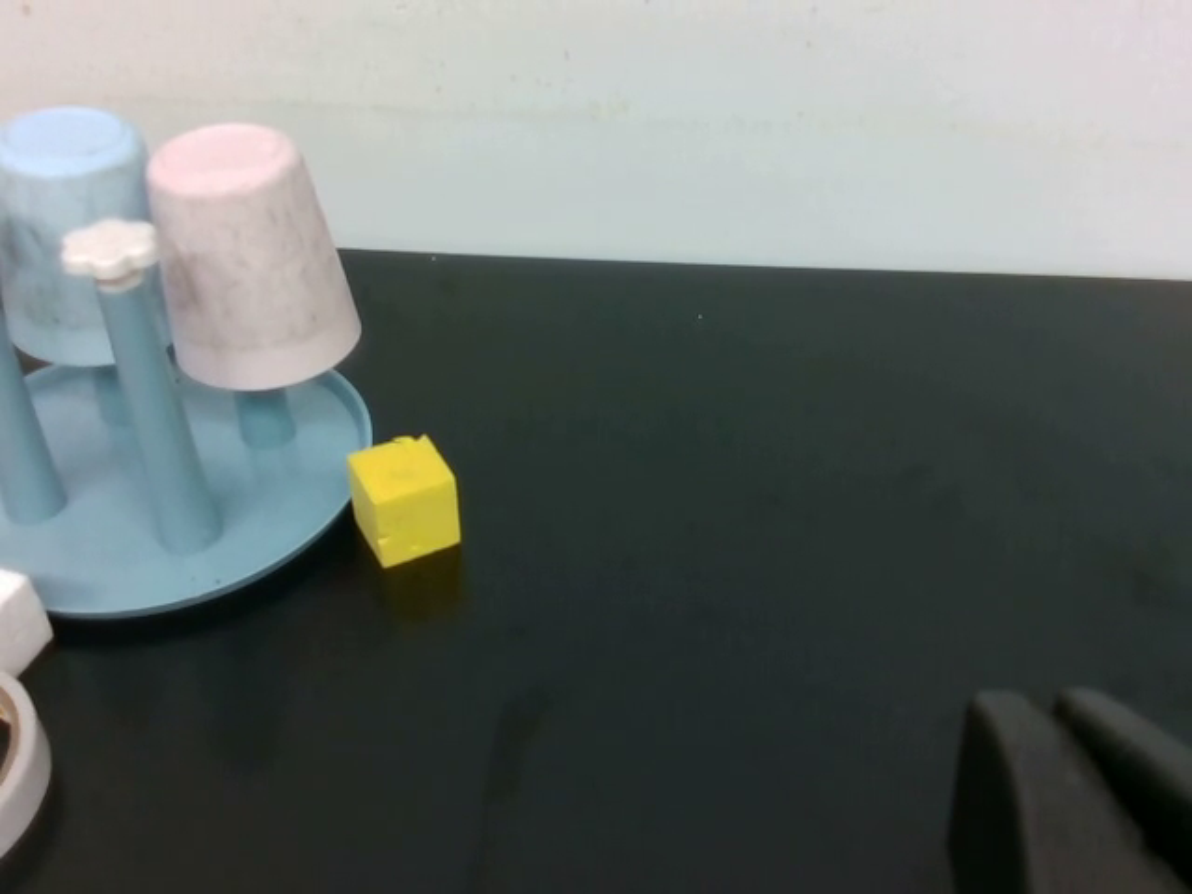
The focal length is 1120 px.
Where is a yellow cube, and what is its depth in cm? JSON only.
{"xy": [405, 500], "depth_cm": 38.1}
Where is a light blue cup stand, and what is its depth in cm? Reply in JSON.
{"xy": [207, 550], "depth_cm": 38.9}
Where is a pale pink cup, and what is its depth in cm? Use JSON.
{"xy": [250, 257], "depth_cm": 36.5}
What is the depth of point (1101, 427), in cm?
45.6
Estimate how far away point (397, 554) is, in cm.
39.1
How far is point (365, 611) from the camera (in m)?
0.376
